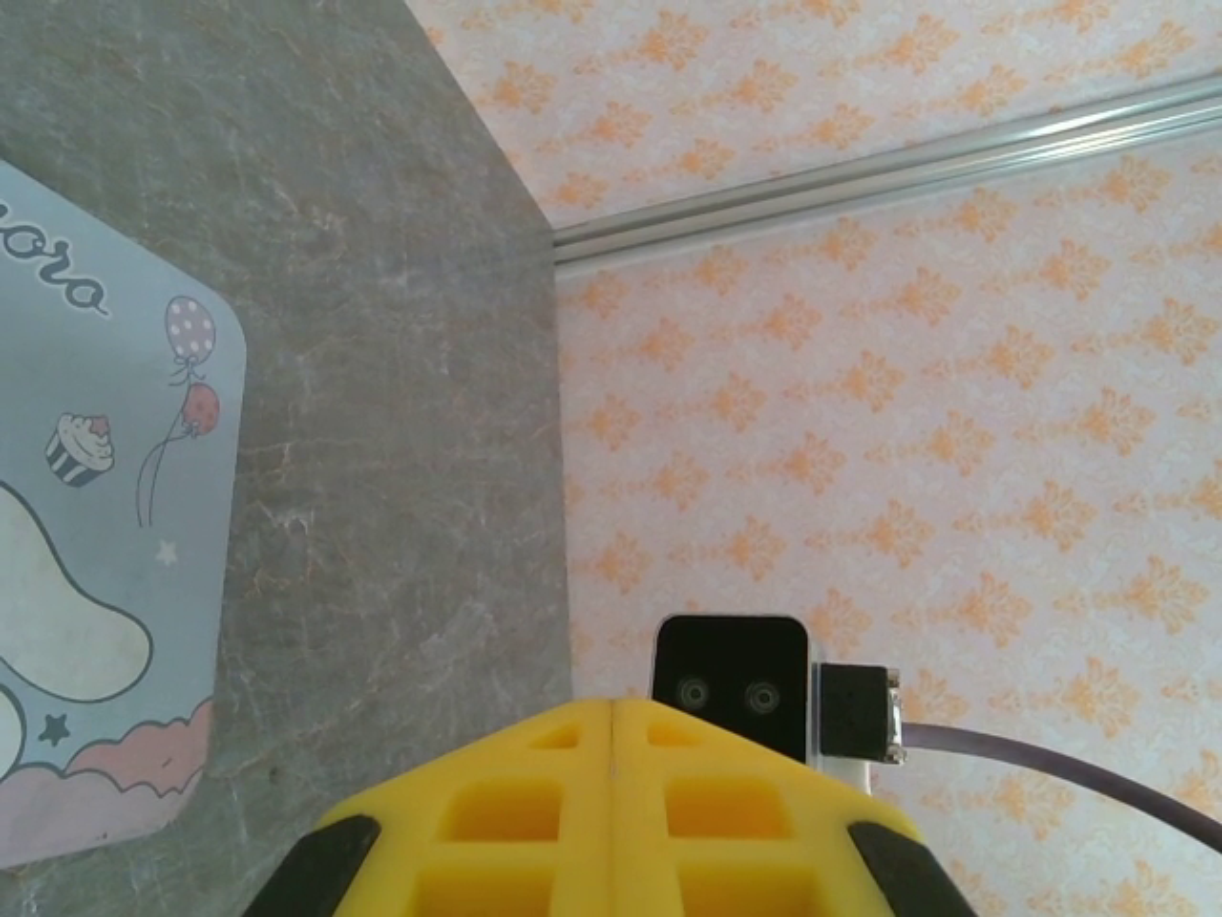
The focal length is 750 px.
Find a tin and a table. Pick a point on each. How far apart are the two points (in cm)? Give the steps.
Tin: at (96, 574), depth ~ 15.2 cm
Table: at (382, 383), depth ~ 41.0 cm
Offset across the image ~ 6.7 cm
Depth offset = 41.0 - 15.2 = 25.8 cm
Total distance = sqrt(offset across the image**2 + depth offset**2) = sqrt(6.7**2 + 25.8**2) = 26.7 cm
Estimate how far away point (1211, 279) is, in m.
0.62
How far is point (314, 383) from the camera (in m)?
0.35
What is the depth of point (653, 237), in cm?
76.8
